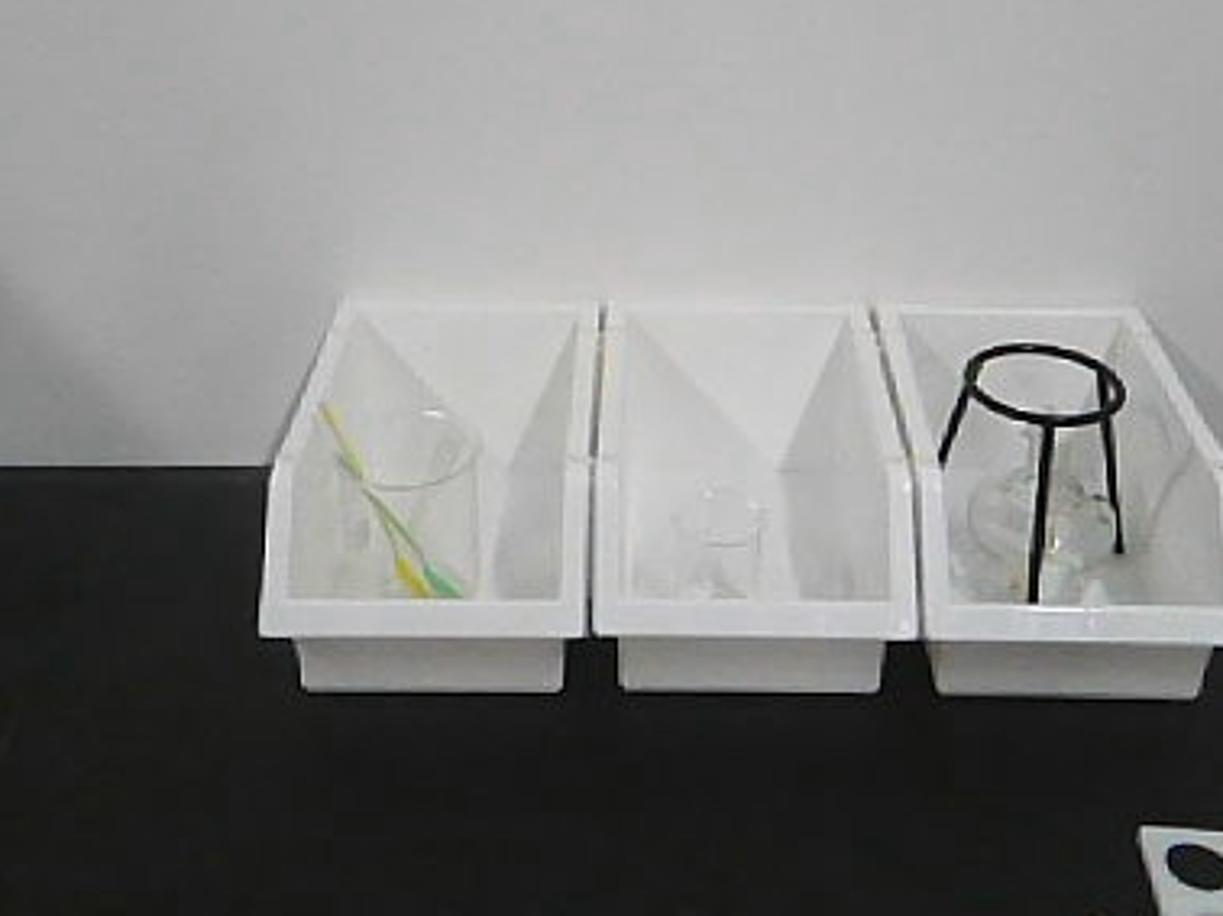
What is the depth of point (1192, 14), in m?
0.870
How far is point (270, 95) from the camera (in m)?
0.885
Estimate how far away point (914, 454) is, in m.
0.789
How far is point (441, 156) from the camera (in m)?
0.902
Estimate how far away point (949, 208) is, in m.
0.909
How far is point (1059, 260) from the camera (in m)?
0.923
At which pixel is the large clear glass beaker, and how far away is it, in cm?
(399, 480), 95.3 cm
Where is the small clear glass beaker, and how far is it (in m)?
(723, 493), 0.961 m
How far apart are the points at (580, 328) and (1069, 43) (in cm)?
31.7
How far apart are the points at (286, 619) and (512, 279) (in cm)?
26.1
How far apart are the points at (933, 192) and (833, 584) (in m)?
0.227
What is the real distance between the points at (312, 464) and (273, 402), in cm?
17.4
